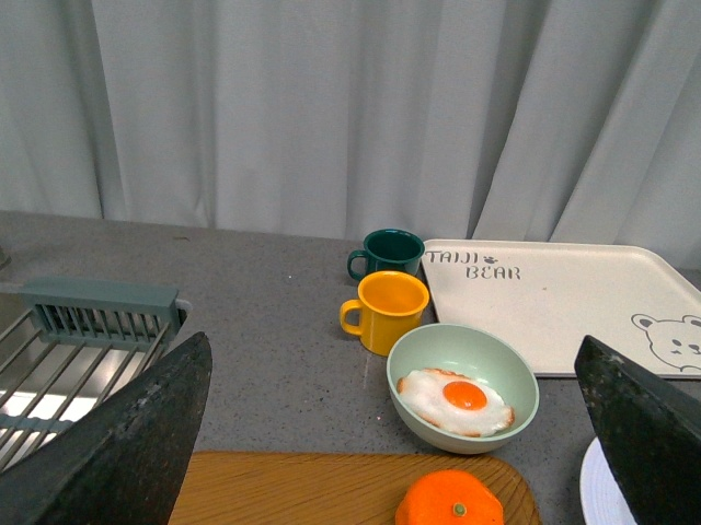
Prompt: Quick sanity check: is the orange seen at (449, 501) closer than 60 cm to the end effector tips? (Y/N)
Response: Y

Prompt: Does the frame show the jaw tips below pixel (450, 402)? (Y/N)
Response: N

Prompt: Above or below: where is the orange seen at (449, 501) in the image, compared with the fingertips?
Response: below

